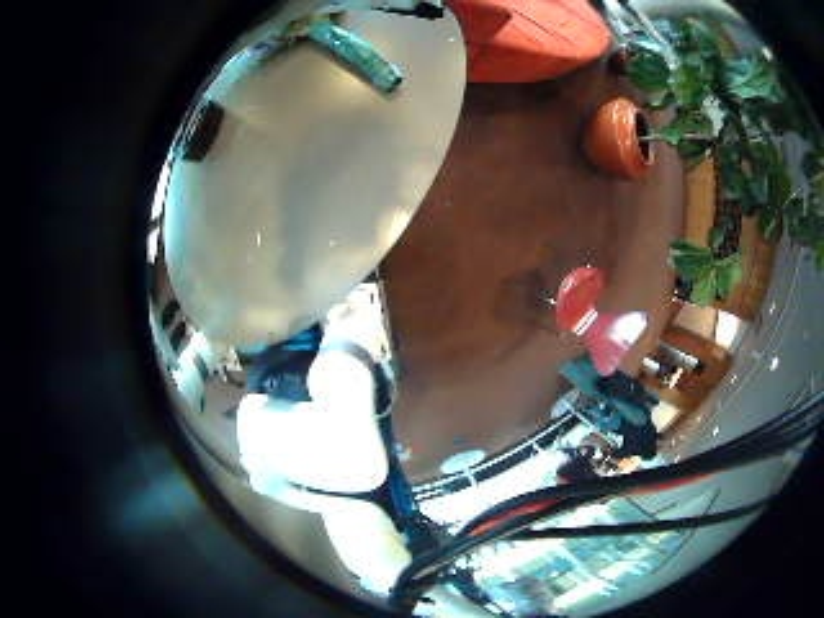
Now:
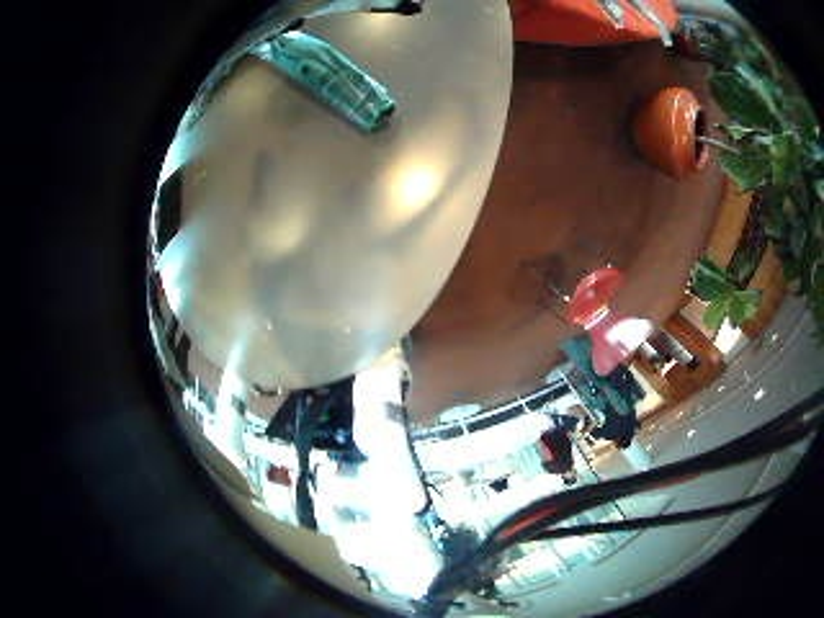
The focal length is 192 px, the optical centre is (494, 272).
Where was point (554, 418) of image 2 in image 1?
[569, 451]
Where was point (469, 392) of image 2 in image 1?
[471, 434]
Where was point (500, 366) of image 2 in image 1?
[500, 402]
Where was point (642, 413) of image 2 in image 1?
[661, 429]
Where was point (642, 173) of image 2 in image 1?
[602, 187]
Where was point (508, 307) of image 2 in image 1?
[498, 330]
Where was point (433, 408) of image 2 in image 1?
[434, 459]
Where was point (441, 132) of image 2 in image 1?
[426, 102]
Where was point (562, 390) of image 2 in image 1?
[572, 422]
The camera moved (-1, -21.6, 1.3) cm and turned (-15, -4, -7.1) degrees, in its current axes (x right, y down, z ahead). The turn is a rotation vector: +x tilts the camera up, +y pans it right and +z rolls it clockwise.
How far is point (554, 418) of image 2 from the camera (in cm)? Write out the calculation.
Match in image 1: (569, 451)
Lens distortion: too large to triangulate
Estimated depth ≈ 230.4 cm
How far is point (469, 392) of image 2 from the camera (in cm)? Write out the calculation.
Match in image 1: (471, 434)
Lens distortion: too large to triangulate
Estimated depth ≈ 212.3 cm
